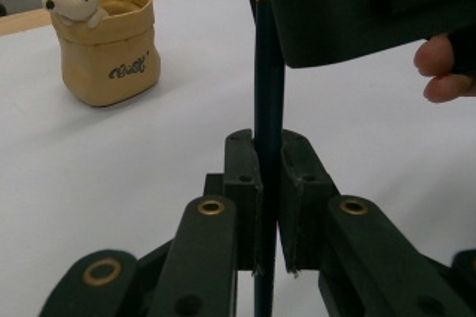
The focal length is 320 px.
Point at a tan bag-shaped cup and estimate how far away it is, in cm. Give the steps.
Location: (110, 52)
Edges: (60, 45), (153, 20)
Size in pixels = sqrt((153 - 60)^2 + (45 - 20)^2) = 96 px
Physical size: about 7.4 cm
Distance = focal length * physical size / size in pixels = 320 * 7.4 / 96 = 24.7 cm
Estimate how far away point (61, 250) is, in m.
0.189
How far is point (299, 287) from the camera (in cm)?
18.2
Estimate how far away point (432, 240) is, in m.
0.208
